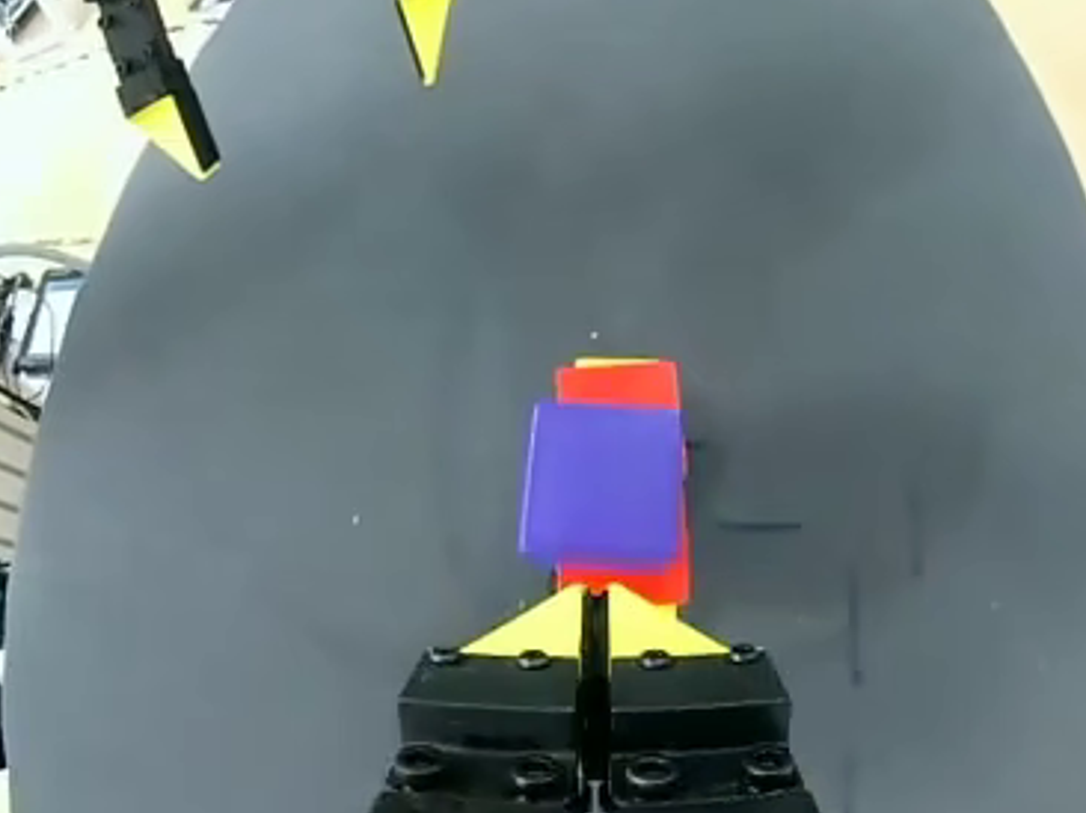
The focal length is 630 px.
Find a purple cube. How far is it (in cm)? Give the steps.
Pixel: (603, 461)
Edge pixels: (526, 485), (680, 485)
Apparent span = 680 - 526 = 154 px
Real span ≈ 3.4 cm
Depth = focal length · real span / apparent span = 630 · 3.4 / 154 = 13.9 cm
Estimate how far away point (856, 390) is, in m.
0.283
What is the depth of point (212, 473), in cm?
26.1
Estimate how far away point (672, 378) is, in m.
0.159
